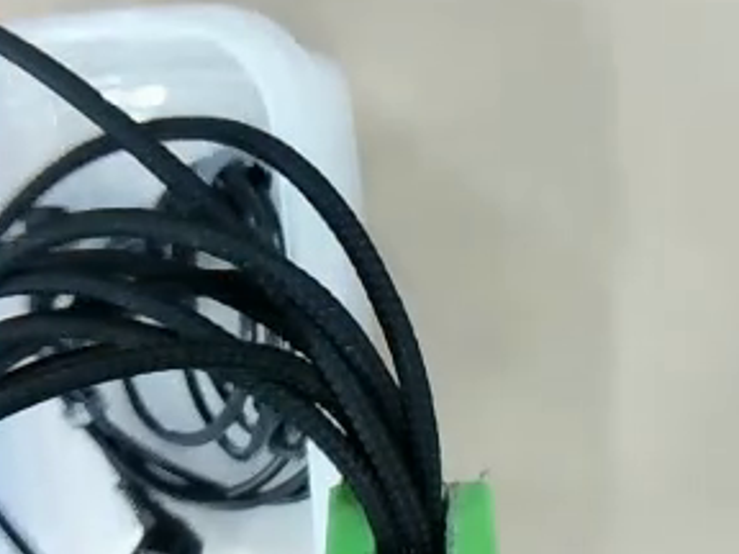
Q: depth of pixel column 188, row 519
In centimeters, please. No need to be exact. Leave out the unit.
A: 46
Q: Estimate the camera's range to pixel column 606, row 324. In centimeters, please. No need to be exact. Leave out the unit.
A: 38
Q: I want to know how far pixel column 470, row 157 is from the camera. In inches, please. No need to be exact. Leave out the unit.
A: 15
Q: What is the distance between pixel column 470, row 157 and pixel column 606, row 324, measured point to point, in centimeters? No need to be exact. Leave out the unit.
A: 9
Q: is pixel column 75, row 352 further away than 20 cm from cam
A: nope
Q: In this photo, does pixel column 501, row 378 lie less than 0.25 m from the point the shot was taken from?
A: nope
